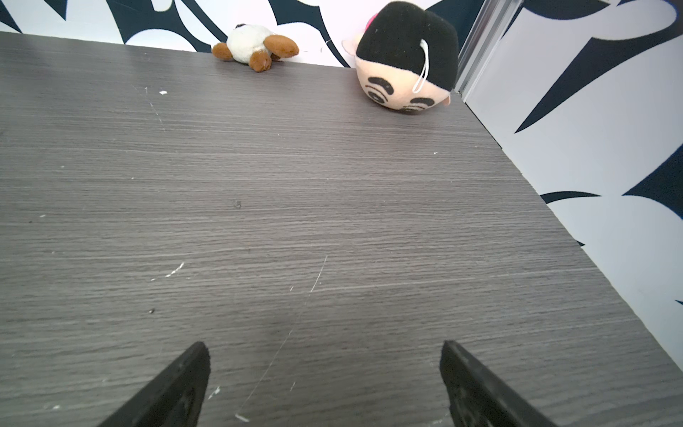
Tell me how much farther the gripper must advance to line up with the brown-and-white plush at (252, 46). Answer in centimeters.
about 30.6 cm
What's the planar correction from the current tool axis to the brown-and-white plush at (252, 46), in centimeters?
left 9.0 cm; up 13.2 cm
